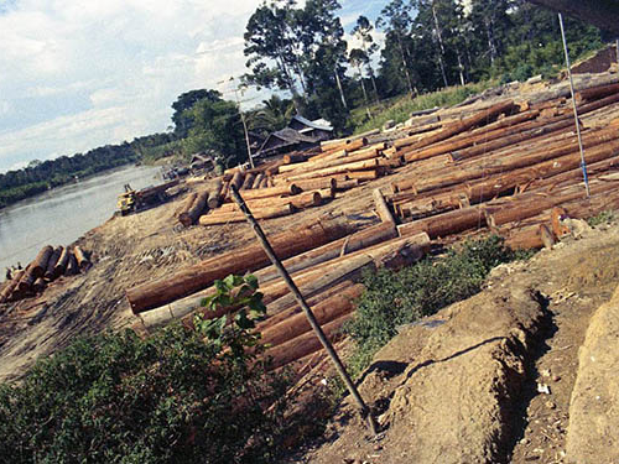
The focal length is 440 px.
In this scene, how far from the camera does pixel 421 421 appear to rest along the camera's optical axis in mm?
3932

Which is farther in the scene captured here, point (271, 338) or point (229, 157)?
point (229, 157)

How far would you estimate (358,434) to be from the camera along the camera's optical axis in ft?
14.0

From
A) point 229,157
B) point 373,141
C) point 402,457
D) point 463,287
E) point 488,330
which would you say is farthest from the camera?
point 229,157

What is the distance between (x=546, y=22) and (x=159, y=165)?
194 feet

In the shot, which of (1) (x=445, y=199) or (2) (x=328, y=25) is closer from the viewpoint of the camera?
(1) (x=445, y=199)

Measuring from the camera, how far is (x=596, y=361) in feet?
11.6

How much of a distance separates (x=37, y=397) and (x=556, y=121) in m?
15.4

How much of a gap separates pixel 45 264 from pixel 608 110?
67.0ft

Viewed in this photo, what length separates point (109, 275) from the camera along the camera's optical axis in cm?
1408

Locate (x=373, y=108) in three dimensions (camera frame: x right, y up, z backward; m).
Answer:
(6.36, 12.44, -45.02)

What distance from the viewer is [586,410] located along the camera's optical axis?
10.5 ft

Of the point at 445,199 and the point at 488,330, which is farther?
the point at 445,199

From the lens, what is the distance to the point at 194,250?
45.7 feet

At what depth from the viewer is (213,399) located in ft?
14.8

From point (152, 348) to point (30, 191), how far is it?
7547 cm

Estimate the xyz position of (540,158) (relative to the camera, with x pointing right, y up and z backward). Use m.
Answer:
(5.71, 1.81, -11.31)

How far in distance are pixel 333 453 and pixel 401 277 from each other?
3.57 metres

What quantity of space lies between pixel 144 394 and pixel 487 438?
10.3 ft

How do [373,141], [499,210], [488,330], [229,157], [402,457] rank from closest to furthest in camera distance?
[402,457], [488,330], [499,210], [373,141], [229,157]

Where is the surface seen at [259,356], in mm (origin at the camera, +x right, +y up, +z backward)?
(-692, -1713, -6060)

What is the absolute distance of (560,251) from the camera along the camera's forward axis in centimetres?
654

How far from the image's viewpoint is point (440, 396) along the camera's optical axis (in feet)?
13.1
